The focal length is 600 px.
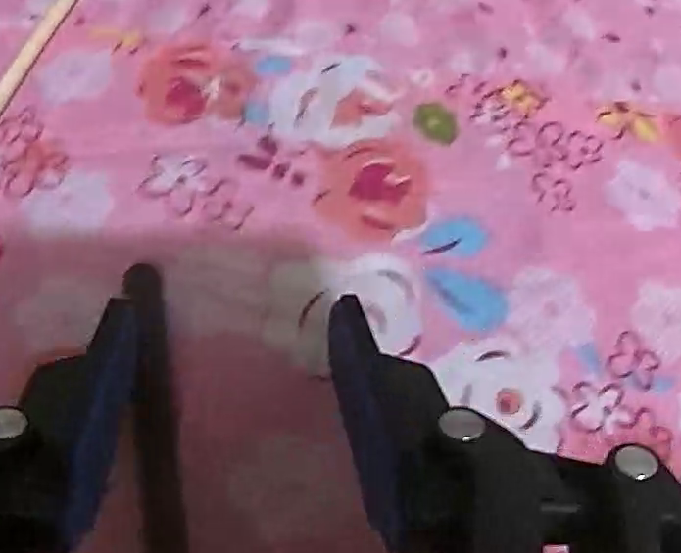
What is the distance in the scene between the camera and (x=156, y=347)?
0.136m

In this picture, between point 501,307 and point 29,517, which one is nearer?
point 29,517

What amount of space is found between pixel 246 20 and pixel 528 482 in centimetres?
16.7

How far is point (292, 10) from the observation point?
0.189 metres

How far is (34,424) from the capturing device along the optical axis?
75mm

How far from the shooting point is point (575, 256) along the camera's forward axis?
15.6 centimetres

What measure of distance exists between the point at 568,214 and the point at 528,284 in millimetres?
26

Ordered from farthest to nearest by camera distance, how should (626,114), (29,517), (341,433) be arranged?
(626,114) → (341,433) → (29,517)

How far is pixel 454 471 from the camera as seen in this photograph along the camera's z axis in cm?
8.0

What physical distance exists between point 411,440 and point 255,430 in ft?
0.184

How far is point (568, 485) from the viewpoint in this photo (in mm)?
81

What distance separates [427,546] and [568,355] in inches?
3.29

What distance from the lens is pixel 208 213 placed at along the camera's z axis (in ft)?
0.499

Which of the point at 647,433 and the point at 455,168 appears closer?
the point at 647,433

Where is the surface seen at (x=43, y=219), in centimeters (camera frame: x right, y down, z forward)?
(-7.8, -1.3, 14.6)

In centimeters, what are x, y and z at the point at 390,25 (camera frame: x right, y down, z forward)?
(1.9, -8.2, 18.9)

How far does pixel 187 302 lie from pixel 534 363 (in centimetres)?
8.5

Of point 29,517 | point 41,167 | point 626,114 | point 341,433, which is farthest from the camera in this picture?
point 626,114

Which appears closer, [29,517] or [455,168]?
[29,517]

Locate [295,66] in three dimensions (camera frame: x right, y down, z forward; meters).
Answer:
(-0.013, -0.064, 0.177)

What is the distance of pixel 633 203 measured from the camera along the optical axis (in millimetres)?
165

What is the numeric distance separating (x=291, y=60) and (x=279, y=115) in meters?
0.023

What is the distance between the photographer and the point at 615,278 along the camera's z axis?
15.4cm
